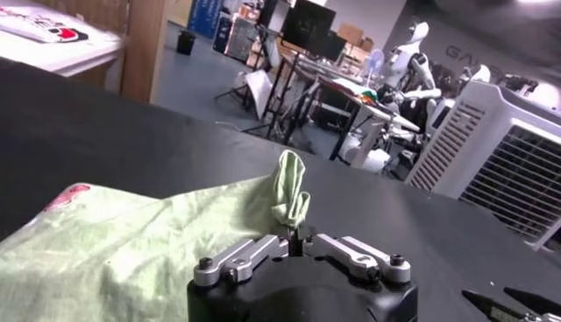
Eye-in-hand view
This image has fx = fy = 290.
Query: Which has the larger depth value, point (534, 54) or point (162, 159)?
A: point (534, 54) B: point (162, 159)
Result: A: point (534, 54)
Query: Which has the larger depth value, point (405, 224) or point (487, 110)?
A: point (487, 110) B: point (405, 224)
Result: A: point (487, 110)
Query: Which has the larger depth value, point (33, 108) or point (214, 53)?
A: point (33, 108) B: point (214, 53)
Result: B: point (214, 53)
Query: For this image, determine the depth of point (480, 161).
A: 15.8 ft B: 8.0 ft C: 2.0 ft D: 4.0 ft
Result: D: 4.0 ft
